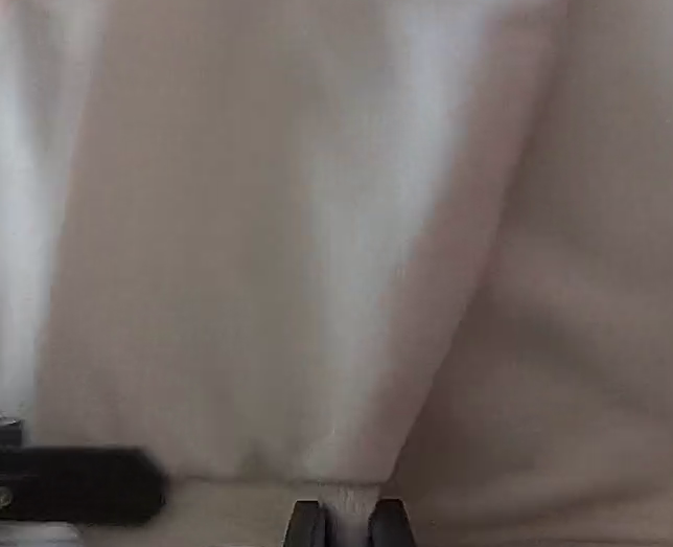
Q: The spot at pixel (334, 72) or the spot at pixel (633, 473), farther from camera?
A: Of the pair the spot at pixel (334, 72) and the spot at pixel (633, 473), the one farther out is the spot at pixel (334, 72).
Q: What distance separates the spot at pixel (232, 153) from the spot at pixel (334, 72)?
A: The distance from the spot at pixel (232, 153) to the spot at pixel (334, 72) is 3.1 cm.
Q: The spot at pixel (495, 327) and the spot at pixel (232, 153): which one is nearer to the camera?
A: In the depth comparison of the spot at pixel (495, 327) and the spot at pixel (232, 153), the closer one is the spot at pixel (495, 327).
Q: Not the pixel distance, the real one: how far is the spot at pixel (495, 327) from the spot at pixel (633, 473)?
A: Straight-line distance, the spot at pixel (495, 327) to the spot at pixel (633, 473): 4.0 cm.
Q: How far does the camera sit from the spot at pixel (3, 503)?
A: Along the camera's viewing axis, the spot at pixel (3, 503) is 16.6 cm out.
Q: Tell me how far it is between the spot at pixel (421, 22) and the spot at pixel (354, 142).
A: A string stretched from the spot at pixel (421, 22) to the spot at pixel (354, 142) would measure 3.1 cm.
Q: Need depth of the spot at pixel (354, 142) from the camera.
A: Along the camera's viewing axis, the spot at pixel (354, 142) is 17.0 cm out.
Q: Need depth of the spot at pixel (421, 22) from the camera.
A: The distance from the camera to the spot at pixel (421, 22) is 16.9 cm.
